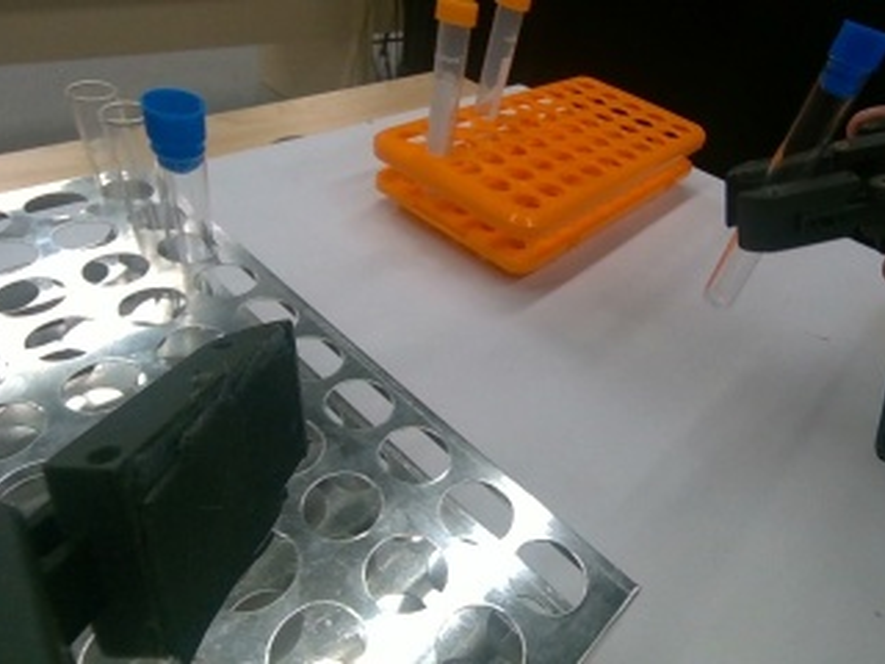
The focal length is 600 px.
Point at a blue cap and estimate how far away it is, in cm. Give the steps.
Pixel: (858, 48)
Edges: (830, 48), (875, 71)
Size in the image = sqrt((875 - 830)^2 + (71 - 48)^2) = 51 px
Actual size: about 1.6 cm
Depth = focal length * actual size / size in the image = 600 * 1.6 / 51 = 18.8 cm
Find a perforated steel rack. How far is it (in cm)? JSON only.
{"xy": [418, 565], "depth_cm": 13.8}
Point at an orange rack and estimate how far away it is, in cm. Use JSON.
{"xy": [546, 172], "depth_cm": 36.1}
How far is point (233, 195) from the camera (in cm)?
36.8
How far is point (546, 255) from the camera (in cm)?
35.1
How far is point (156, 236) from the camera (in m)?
0.21
